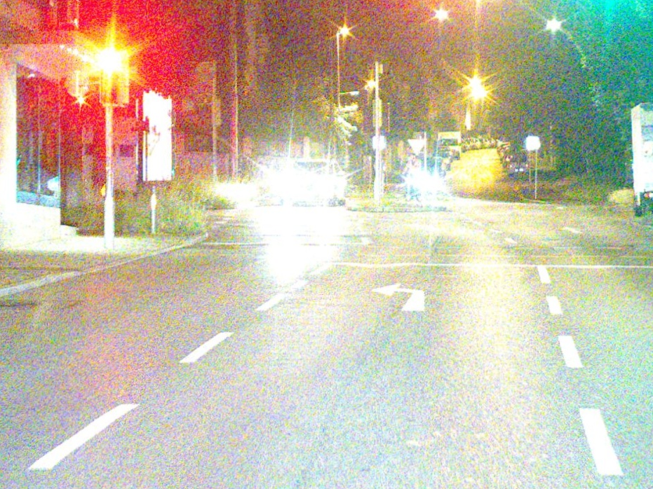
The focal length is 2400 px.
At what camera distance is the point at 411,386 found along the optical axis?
1655 cm

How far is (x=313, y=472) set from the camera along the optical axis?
39.3 feet

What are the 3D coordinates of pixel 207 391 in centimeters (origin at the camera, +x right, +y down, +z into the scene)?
(-79, 97, 1598)

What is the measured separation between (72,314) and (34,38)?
45.9 feet

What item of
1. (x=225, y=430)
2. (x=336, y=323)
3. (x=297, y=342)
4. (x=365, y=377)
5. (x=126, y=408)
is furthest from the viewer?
(x=336, y=323)

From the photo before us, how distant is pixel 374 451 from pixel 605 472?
1393 mm

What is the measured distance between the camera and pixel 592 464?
12382 millimetres

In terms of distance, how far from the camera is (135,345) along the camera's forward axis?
19.9 meters

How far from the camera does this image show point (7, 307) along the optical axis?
82.0ft

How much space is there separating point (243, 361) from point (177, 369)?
0.89m

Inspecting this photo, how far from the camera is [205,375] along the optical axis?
56.1 ft

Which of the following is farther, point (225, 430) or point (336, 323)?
point (336, 323)

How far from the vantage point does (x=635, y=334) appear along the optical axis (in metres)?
21.5

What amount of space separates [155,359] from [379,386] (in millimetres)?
2620

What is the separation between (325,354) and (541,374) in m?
2.39

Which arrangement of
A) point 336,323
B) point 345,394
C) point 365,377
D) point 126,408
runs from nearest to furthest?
1. point 126,408
2. point 345,394
3. point 365,377
4. point 336,323

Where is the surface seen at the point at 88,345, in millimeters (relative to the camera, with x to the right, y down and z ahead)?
(-1969, 827, 19896)

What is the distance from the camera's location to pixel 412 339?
20699 millimetres

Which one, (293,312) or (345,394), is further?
(293,312)

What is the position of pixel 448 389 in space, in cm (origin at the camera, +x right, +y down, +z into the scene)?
(83, 98, 1630)

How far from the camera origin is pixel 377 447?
1309 cm

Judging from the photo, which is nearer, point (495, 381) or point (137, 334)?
point (495, 381)

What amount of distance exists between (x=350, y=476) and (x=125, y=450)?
1445 millimetres
